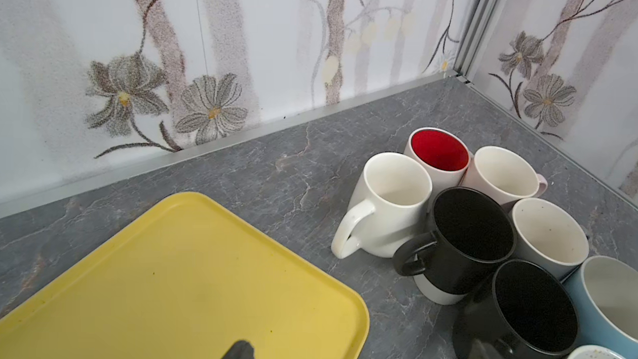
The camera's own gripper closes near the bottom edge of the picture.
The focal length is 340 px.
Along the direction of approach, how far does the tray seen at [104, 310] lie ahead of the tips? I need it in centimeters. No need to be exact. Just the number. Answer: 16
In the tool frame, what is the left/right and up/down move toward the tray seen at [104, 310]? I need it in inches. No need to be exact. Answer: left 9, then down 6
